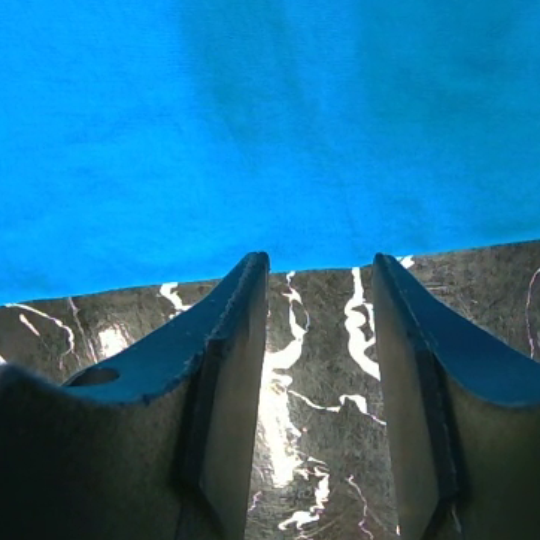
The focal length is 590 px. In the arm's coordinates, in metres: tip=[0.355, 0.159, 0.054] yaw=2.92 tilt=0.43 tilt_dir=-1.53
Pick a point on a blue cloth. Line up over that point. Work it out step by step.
Blue cloth: at (145, 55)
Where the gripper would land: (335, 195)
Gap right in the picture ≈ -0.054 m
Gap up in the picture ≈ 0.045 m
Picture right, in the arm's axes = (cos(yaw), sin(yaw)) = (cos(2.92), sin(2.92)) = (-0.976, 0.220)
Picture up, in the arm's axes = (-sin(yaw), cos(yaw)) = (-0.220, -0.976)
Move = gap right × picture right + gap up × picture up = -0.054 × (-0.976, 0.220) + 0.045 × (-0.220, -0.976) = (0.043, -0.056) m
Target = tip + move = (0.355, 0.159) + (0.043, -0.056) = (0.398, 0.103) m
Length of the move = √(0.043² + (-0.056)²) = 0.071 m
Lined up before moving (within 0.02 m)? 0.071 ≥ 0.02, so no
